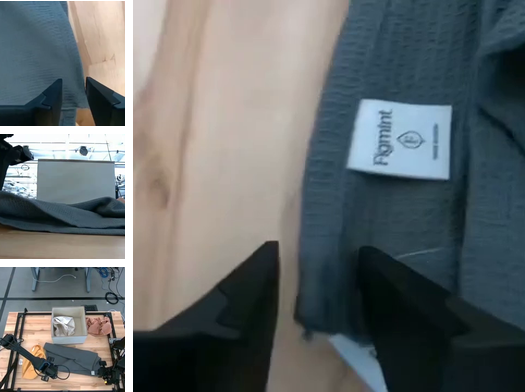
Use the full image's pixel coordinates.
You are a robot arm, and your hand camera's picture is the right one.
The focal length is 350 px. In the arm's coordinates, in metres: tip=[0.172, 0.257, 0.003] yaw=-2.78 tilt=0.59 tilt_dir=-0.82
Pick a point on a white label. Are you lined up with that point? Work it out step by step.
White label: at (399, 138)
Going straight down, the gripper lands at: (322, 257)
Gap right in the image ≈ 0.025 m
Gap up in the image ≈ 0.041 m
Image right, in the arm's axes = (cos(yaw), sin(yaw)) = (cos(-2.78), sin(-2.78)) = (-0.935, -0.354)
Image up, in the arm's axes = (-sin(yaw), cos(yaw)) = (0.354, -0.935)
Move = gap right * image right + gap up * image up = 0.025 * (-0.935, -0.354) + 0.041 * (0.354, -0.935) = (-0.009, -0.047) m
New position = tip + move = (0.172, 0.257) + (-0.009, -0.047) = (0.163, 0.210) m
Length of the move = sqrt((-0.009)^2 + (-0.047)^2) = 0.048 m
Lined up (within 0.02 m)? 0.048 >= 0.02, so no
